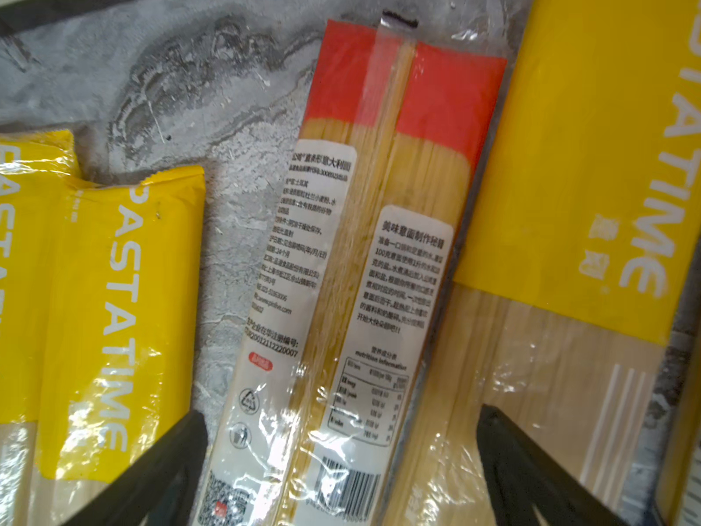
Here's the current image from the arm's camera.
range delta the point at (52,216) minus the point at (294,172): 2.3 cm
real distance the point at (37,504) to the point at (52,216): 14.4 cm
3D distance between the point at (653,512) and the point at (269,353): 17.2 cm
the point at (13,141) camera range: 15.5 cm
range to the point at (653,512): 12.9 cm
